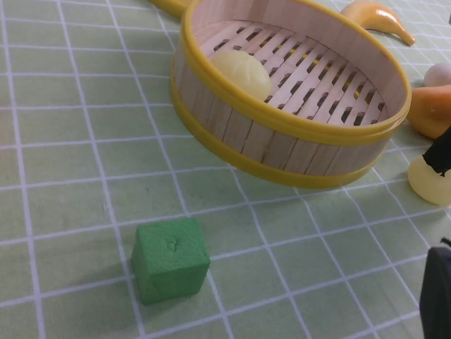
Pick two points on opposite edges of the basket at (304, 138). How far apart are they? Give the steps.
True size ~ 18.8 cm
Opposite edges: (180, 41), (389, 137)
Size in pixels = sqrt((389 - 180)**2 + (137 - 41)**2) = 230 px
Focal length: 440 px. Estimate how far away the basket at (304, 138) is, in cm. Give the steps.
Distance from the camera = focal length * true size / size in pixels = 440 * 18.8 / 230 = 36.0 cm
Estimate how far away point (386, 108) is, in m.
0.430
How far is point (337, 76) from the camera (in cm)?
46.2
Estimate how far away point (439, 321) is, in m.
0.102
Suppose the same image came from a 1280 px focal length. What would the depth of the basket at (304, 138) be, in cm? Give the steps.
Distance from the camera = focal length * true size / size in pixels = 1280 * 18.8 / 230 = 104.6 cm
